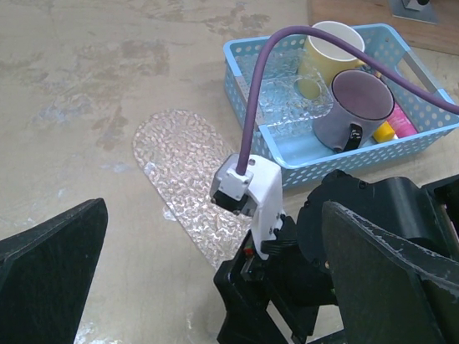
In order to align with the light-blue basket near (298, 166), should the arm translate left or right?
right
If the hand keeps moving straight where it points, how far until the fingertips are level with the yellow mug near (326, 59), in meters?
0.334
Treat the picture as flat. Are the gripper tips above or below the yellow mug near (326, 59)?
below
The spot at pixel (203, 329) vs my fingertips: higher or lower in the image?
lower
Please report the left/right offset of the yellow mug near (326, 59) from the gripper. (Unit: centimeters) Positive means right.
13.6
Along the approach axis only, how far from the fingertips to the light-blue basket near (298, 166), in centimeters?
18.0
